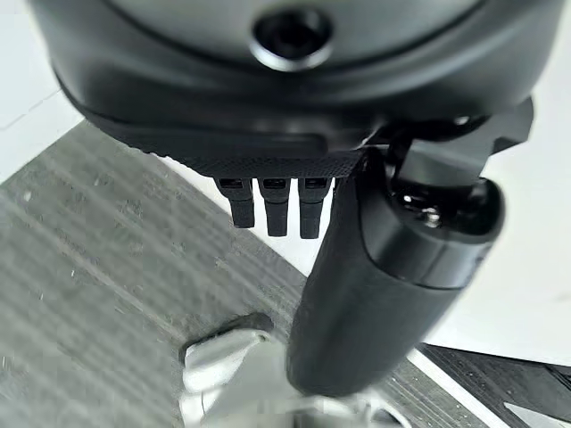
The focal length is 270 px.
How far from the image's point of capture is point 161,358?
541 mm

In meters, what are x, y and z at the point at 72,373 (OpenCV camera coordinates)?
(-0.424, 0.279, 0.505)

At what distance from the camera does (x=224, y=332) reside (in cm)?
57.4

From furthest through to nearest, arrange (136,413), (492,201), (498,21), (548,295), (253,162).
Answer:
1. (136,413)
2. (548,295)
3. (253,162)
4. (492,201)
5. (498,21)

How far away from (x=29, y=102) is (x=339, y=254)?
0.736m

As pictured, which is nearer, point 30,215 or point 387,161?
point 387,161

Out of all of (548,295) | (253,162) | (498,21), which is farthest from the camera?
(548,295)

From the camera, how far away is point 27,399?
48.0 centimetres

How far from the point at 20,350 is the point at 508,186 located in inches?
30.35

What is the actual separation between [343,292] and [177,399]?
0.615 metres

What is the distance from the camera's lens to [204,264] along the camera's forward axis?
2.008 feet

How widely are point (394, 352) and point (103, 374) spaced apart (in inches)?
25.33

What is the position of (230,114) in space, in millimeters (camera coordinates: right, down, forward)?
(-13, -21, 53)

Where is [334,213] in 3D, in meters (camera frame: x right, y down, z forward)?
(0.010, -0.003, 0.074)

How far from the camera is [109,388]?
514 mm

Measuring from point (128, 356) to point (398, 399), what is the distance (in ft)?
1.989

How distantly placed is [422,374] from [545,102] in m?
0.723

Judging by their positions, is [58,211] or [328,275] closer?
[328,275]

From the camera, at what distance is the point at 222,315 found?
1.928 ft

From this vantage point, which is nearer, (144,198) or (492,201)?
(492,201)

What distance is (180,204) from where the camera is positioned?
63.3 cm

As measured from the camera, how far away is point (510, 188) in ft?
0.549

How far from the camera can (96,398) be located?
507 mm
